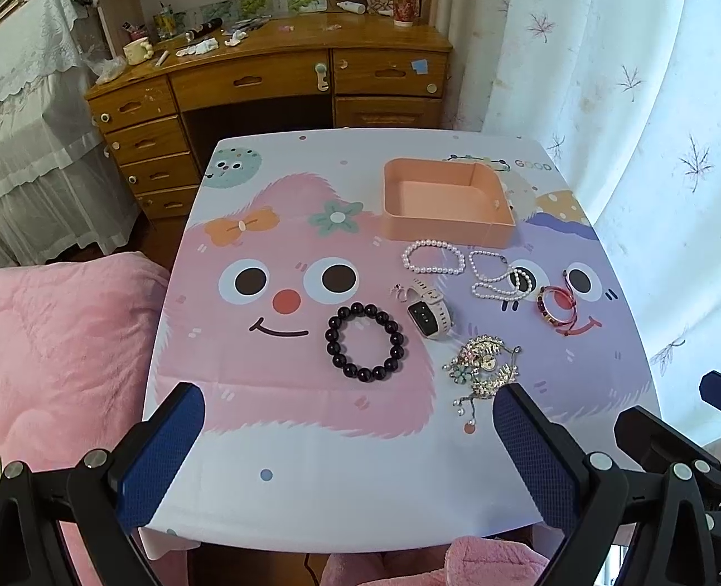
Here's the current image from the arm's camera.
Is the small table located at (347, 496) nearer than 0.7 metres to the camera or not? Yes.
Say the depth of the point at (139, 191). Report lengths in m. Leave out the unit. 1.114
Now determine: the point at (282, 220) or the wooden desk located at (280, 77), which is farther from the camera? wooden desk located at (280, 77)
Which is further off, the point at (566, 141) or the point at (182, 171)? point at (182, 171)
